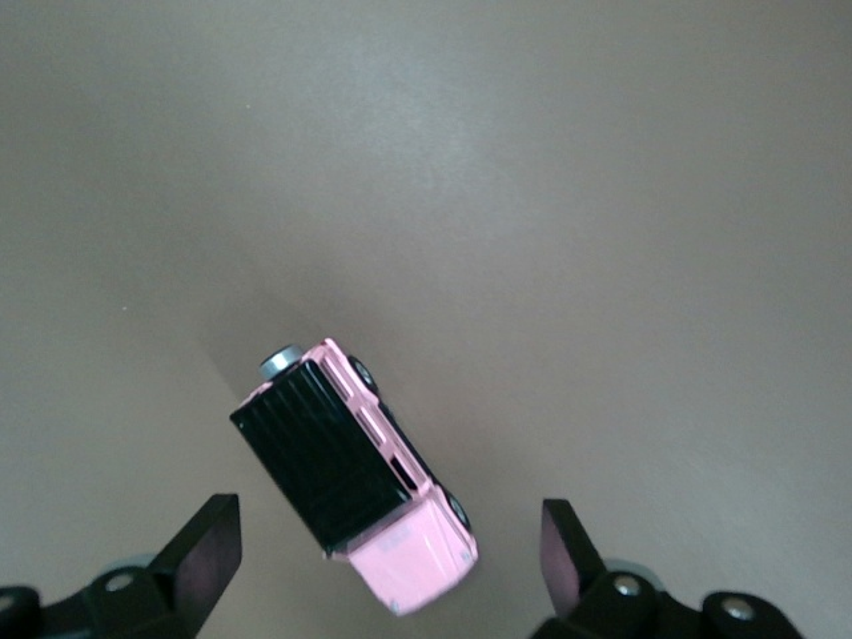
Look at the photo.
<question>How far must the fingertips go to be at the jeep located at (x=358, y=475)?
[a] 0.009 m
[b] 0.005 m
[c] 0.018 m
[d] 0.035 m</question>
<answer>[d]</answer>
